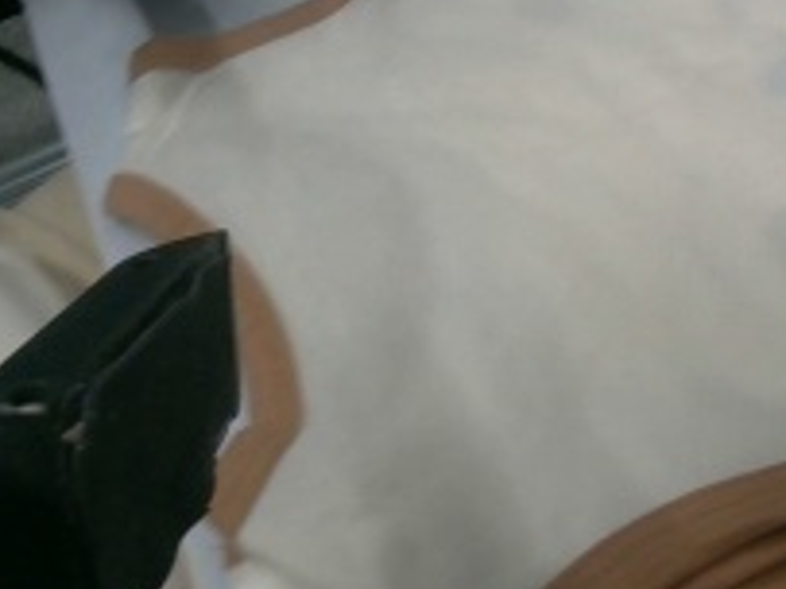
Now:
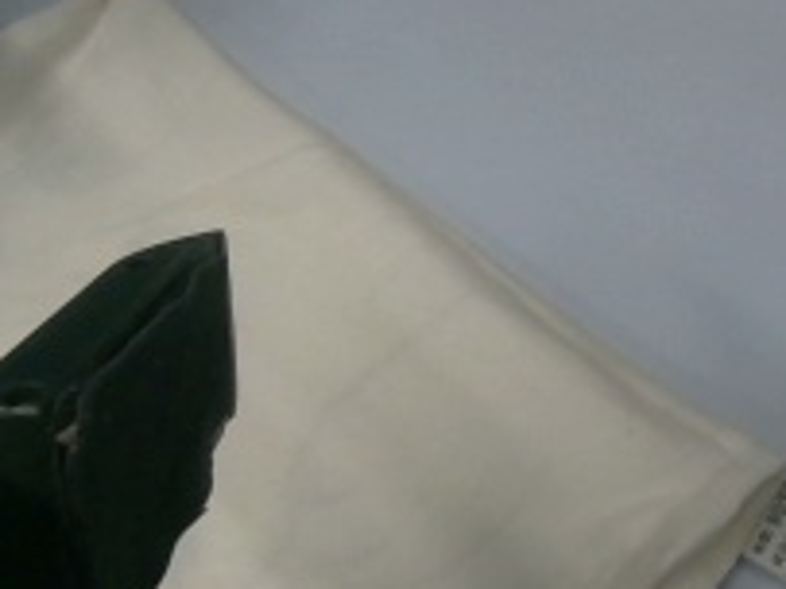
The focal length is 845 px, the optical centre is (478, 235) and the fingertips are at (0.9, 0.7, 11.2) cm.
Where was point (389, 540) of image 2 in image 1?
out of view
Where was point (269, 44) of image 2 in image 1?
out of view
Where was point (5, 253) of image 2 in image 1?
[591, 1]
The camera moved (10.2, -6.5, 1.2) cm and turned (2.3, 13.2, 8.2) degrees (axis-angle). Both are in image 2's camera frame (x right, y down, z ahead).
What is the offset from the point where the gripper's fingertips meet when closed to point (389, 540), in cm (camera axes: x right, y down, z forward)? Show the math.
In image 1: out of view, so can't triangulate
Depth: about 17.3 cm
Right of the camera = (x - centre x) * depth / focal length = (389 - 478) * 17.3 / 845 = -1.8 cm
Down from the camera = (y - centre y) * depth / focal length = (540 - 235) * 17.3 / 845 = 6.2 cm
From the fingertips = (right, down, depth) - fingertips = (-1.8, 6.2, 17.3) - (0.9, 0.7, 11.2) = (-2.7, 5.5, 6.1) cm
If I closed now, would that point be between the fingertips? no
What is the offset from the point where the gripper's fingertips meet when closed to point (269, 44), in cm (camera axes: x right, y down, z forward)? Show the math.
In image 1: out of view, so can't triangulate
Depth: about 28.8 cm
Right of the camera = (x - centre x) * depth / focal length = (269 - 478) * 28.8 / 845 = -7.1 cm
Down from the camera = (y - centre y) * depth / focal length = (44 - 235) * 28.8 / 845 = -6.5 cm
From the fingertips = (right, down, depth) - fingertips = (-7.1, -6.5, 28.8) - (0.9, 0.7, 11.2) = (-8.0, -7.2, 17.6) cm
If I closed now, would that point be between the fingertips? no
